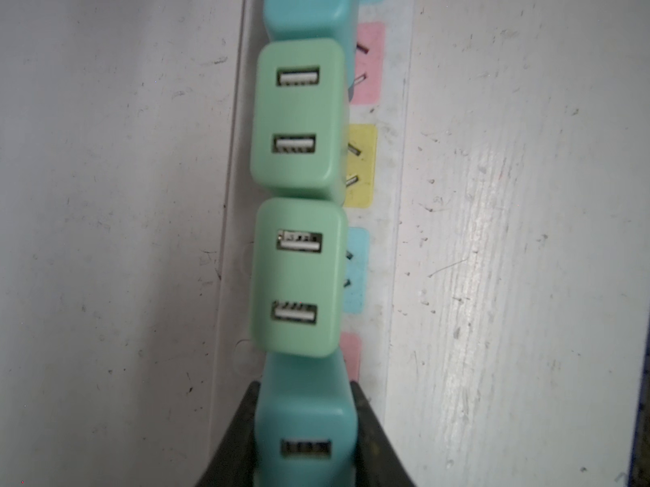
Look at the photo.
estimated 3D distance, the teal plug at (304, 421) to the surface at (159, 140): 16.8 cm
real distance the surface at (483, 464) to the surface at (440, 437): 2.1 cm
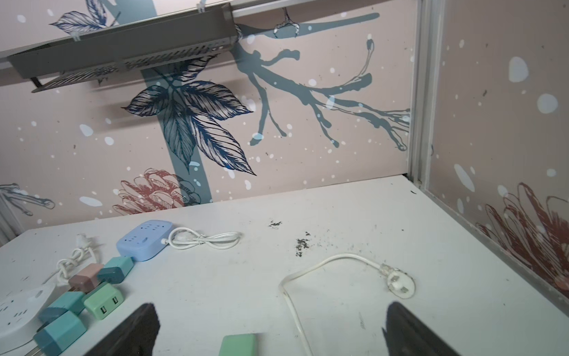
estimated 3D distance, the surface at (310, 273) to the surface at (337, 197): 23.5 cm
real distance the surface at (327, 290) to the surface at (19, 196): 91.9 cm
